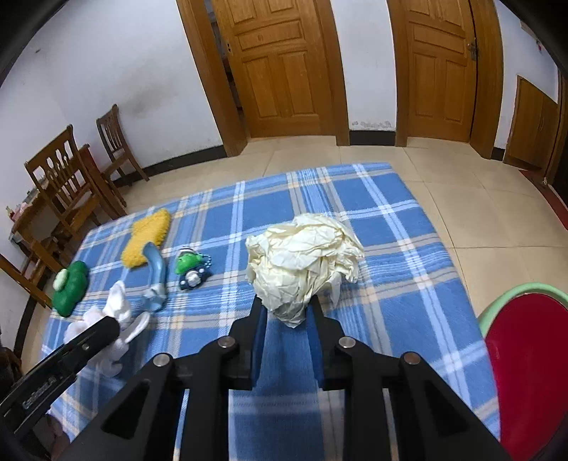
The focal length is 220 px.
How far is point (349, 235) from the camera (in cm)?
11.6
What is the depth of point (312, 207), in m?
0.22
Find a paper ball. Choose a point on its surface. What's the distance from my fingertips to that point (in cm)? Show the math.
Where the fingertips would meet: at (286, 306), depth ≈ 12.9 cm
Paper ball: at (305, 262), depth ≈ 10.3 cm
Ahead = object depth - fingertip depth = 10.3 - 12.9 = -2.6 cm
Right of the fingertips ≈ 0.9 cm
Down from the fingertips ≈ -2.9 cm
Total distance = √(ahead² + right² + down²) = √((-2.6)² + 0.9² + (-2.9)²) = 4.0 cm
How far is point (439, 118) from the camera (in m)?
1.24
